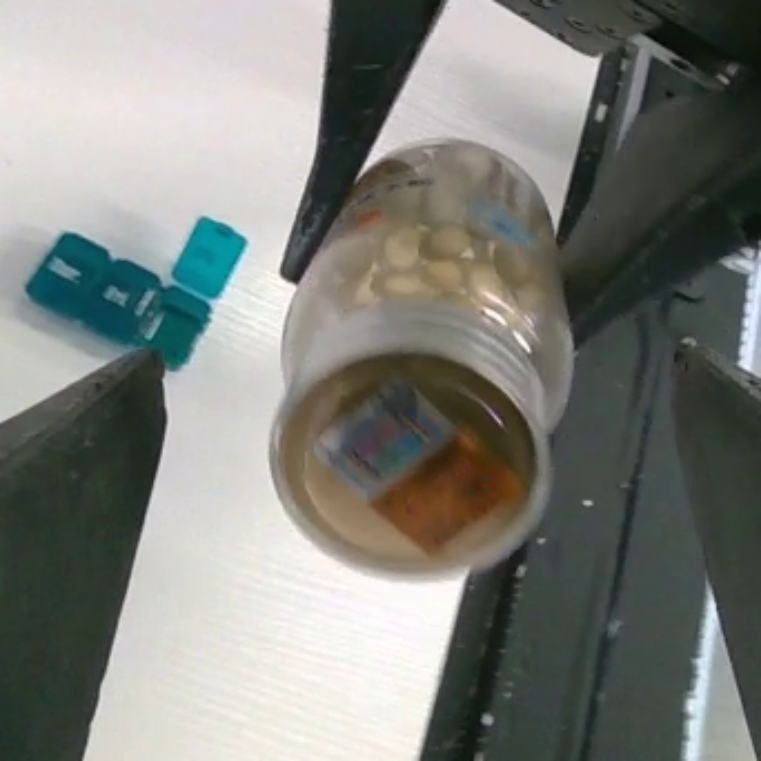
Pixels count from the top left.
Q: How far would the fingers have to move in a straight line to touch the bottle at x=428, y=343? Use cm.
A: Around 3.0cm, I'd say.
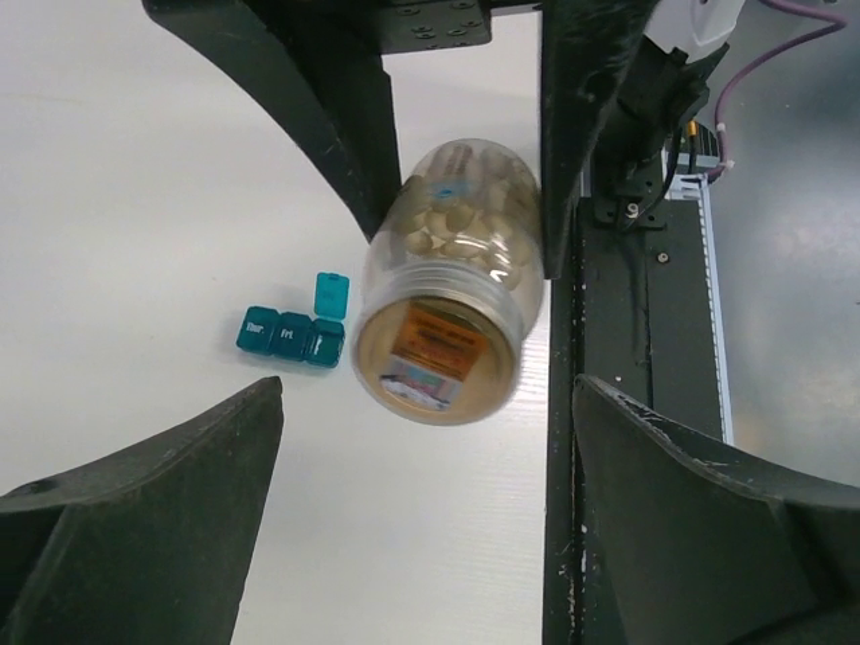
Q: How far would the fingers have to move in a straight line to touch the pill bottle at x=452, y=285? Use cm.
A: Around 4.3cm, I'd say.
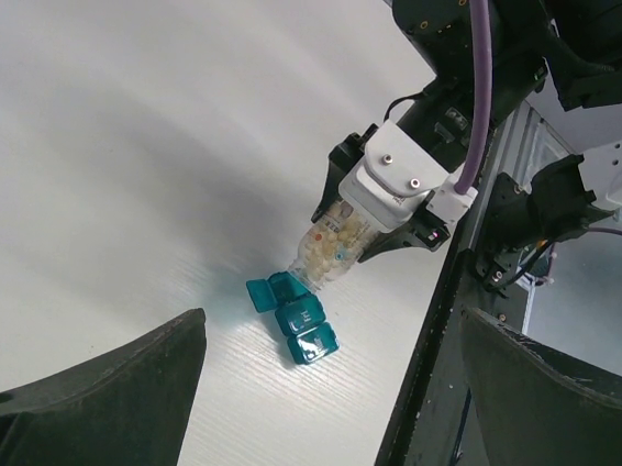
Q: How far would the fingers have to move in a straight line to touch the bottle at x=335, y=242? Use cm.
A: Around 21.9cm, I'd say.
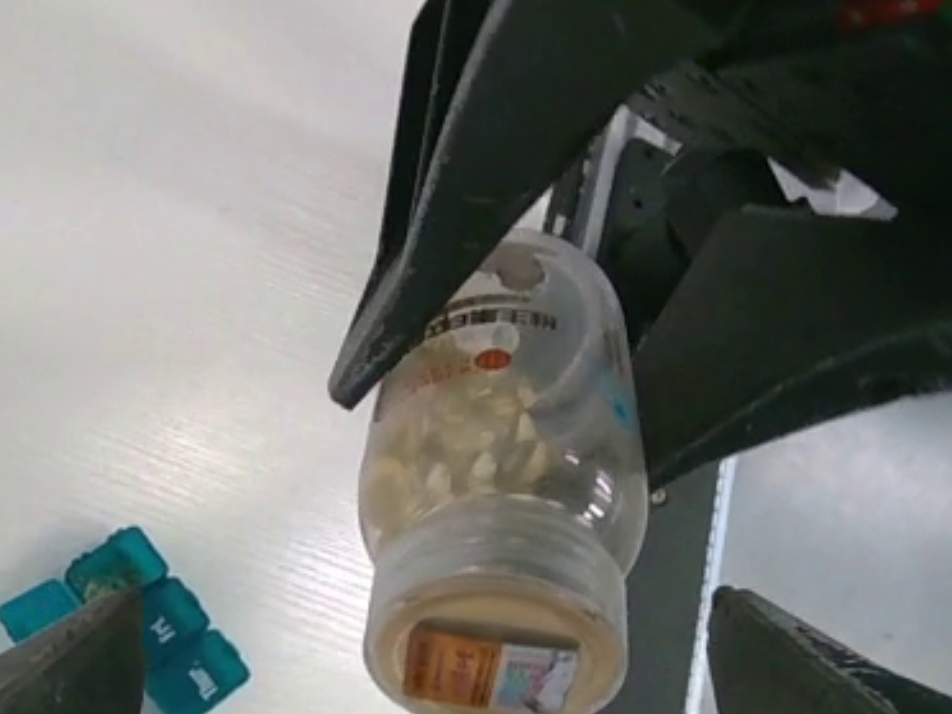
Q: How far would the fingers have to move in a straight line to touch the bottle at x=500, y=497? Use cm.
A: Around 2.0cm, I'd say.
